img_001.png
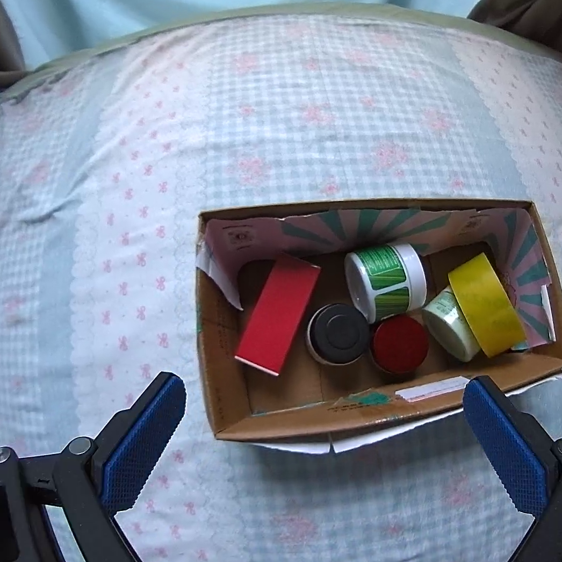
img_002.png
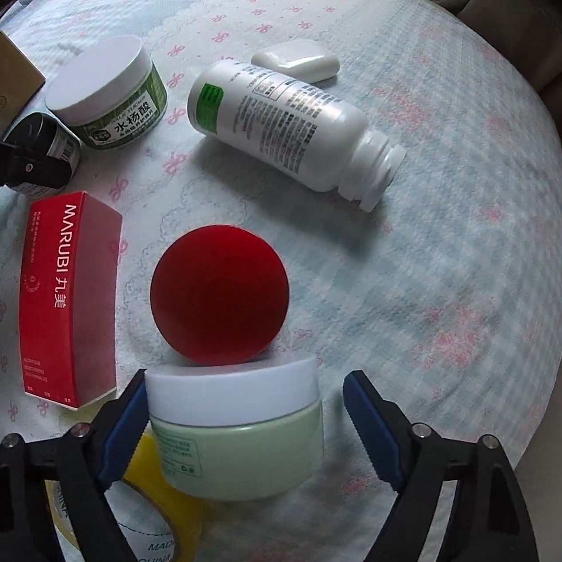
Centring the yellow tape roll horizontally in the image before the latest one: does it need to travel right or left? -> Left
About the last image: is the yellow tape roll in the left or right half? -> Left
